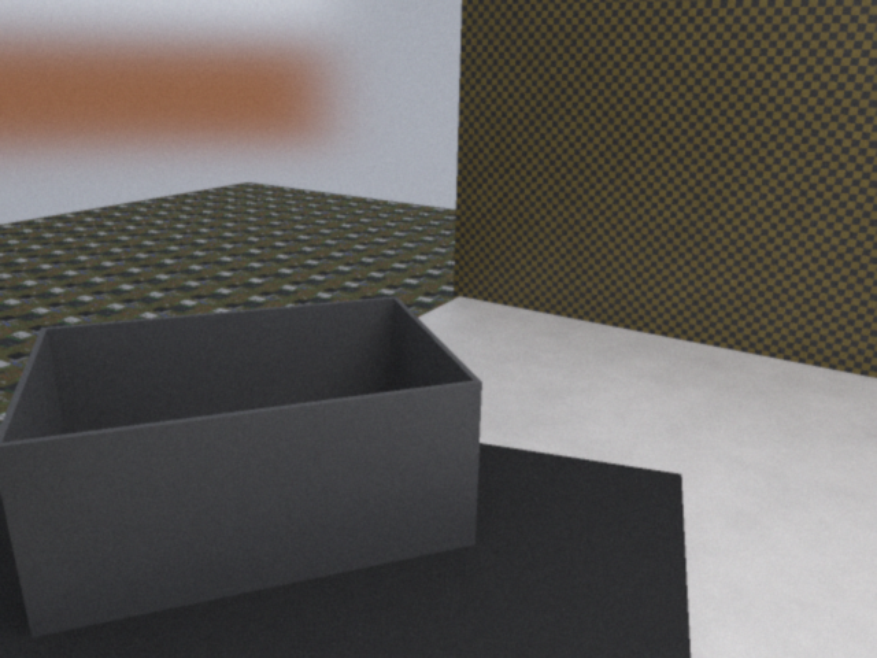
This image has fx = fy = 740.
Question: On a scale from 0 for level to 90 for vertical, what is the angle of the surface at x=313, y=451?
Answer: 90°

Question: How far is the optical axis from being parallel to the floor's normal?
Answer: 70°

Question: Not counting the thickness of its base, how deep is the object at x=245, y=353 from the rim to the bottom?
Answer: 135 mm

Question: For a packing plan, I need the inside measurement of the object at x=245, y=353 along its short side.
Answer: 203 mm

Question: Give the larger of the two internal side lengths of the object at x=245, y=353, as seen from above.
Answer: 301 mm

